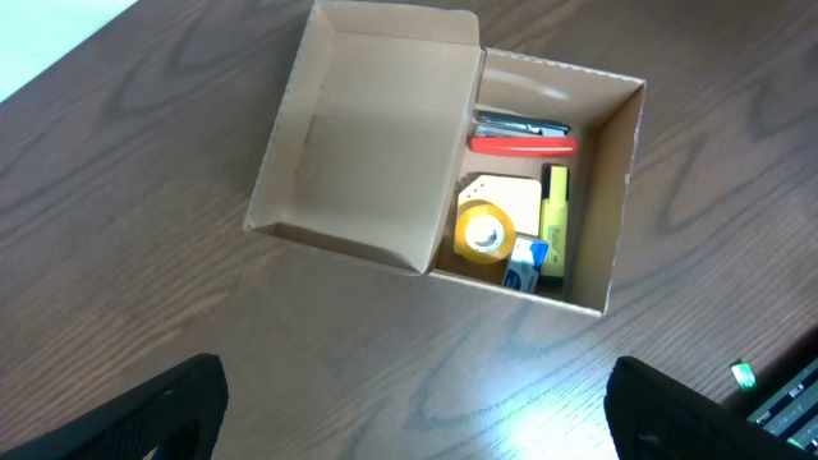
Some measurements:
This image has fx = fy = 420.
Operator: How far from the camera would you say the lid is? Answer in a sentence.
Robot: I'd estimate 33 centimetres.
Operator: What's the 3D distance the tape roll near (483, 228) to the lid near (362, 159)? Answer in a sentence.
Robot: That's roughly 14 centimetres.
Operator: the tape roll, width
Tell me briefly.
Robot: Just about 6 centimetres.
